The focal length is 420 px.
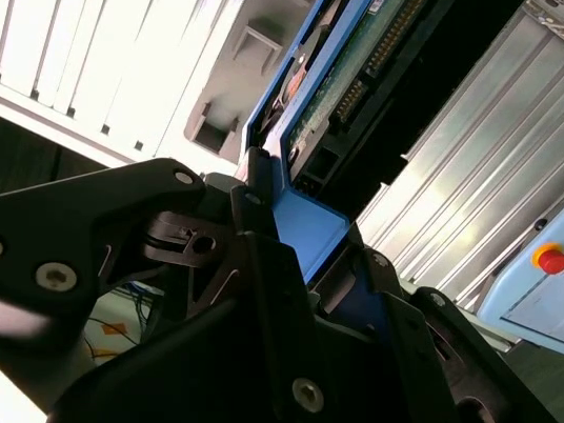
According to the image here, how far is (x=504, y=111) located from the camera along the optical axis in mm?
467

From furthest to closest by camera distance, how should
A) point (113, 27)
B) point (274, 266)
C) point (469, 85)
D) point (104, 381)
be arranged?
point (469, 85), point (113, 27), point (274, 266), point (104, 381)

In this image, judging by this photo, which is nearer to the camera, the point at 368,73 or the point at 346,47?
the point at 368,73

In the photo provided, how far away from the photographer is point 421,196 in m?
0.515

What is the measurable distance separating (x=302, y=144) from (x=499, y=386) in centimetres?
9.0

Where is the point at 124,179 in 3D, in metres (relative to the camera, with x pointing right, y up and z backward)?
(-0.038, 0.008, -0.099)

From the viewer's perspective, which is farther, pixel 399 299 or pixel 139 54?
pixel 139 54

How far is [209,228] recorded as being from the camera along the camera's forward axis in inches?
4.39

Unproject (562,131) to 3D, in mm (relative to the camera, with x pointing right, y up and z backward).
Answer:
(315, 90, -481)

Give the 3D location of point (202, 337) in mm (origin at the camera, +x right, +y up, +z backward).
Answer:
(-15, -23, -75)

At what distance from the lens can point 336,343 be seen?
0.300 ft

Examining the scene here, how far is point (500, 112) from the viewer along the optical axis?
0.468m

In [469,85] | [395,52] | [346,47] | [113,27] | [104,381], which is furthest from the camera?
[469,85]

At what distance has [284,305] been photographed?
84 mm

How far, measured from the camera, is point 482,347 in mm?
113

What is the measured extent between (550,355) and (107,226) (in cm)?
225.1

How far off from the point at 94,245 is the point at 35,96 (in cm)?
44.9

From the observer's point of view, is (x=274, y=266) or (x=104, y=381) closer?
(x=104, y=381)

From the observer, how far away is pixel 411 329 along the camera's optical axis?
99 mm

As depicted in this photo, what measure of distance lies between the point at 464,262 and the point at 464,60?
0.503 metres

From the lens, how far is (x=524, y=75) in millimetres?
449

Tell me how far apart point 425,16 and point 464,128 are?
0.402 m
